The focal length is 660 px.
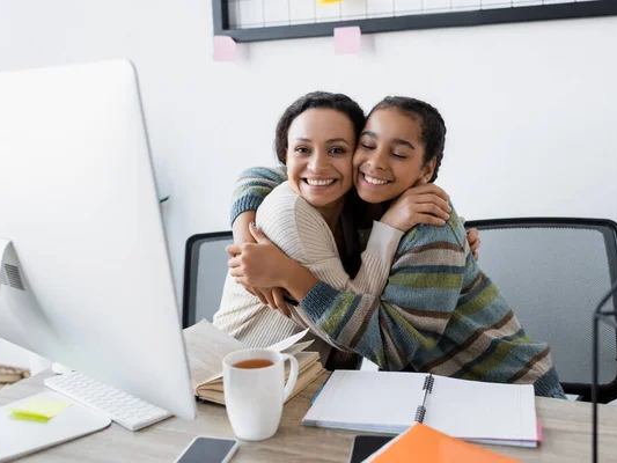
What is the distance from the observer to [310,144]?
48.6 inches

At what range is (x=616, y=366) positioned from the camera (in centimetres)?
140

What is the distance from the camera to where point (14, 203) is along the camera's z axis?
76 centimetres

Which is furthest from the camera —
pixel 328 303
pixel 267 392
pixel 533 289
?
pixel 533 289

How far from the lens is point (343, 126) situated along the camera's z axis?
1233mm

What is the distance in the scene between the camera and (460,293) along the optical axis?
120 centimetres

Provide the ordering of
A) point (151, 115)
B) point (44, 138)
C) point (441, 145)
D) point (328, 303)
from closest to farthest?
point (44, 138) → point (328, 303) → point (441, 145) → point (151, 115)

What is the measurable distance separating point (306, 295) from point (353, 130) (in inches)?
14.0

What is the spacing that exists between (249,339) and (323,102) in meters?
0.47

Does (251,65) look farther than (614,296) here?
Yes

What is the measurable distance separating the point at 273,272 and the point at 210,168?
1193 millimetres

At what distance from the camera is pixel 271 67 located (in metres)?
2.05

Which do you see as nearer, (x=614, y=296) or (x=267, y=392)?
(x=267, y=392)

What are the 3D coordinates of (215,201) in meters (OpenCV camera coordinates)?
(-0.31, -0.10, 2.24)

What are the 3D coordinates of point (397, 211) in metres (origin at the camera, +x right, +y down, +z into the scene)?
(0.16, -0.04, 1.16)

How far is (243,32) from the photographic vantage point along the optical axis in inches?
79.4

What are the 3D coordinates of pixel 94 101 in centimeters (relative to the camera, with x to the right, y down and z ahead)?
(-21, -13, 64)

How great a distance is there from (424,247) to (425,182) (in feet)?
0.66

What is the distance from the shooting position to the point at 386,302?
1.10 meters

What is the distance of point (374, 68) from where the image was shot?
192cm

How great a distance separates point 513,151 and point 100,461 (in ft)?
4.60

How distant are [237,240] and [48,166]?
0.63 m

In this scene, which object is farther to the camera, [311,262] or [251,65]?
[251,65]
